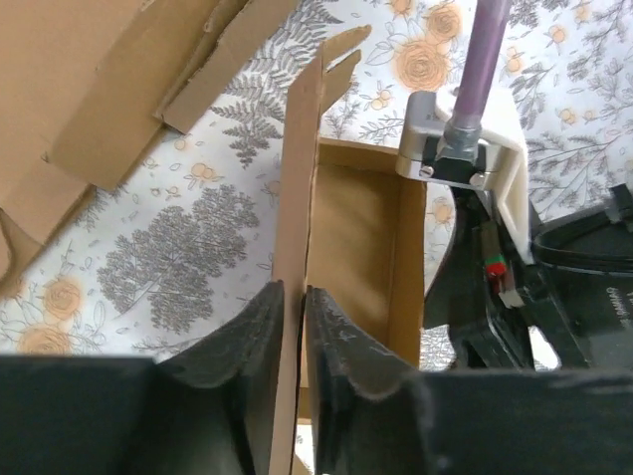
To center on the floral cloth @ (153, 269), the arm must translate left.
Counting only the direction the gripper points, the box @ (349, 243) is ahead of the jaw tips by 13 centimetres.
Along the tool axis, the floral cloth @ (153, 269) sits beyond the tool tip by 11 centimetres.
